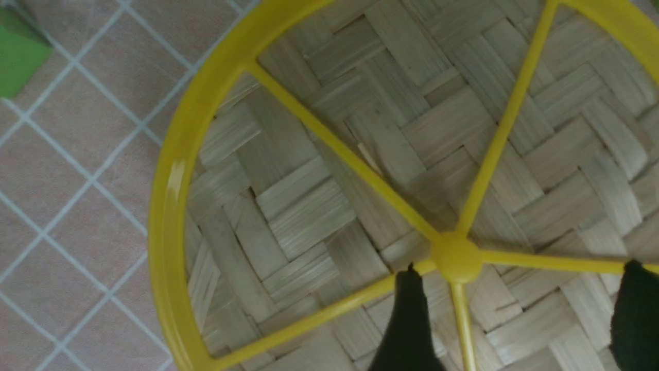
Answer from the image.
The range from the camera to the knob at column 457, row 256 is 0.185 metres.
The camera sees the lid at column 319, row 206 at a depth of 0.198 metres.
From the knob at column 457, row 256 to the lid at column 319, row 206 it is 0.060 metres.
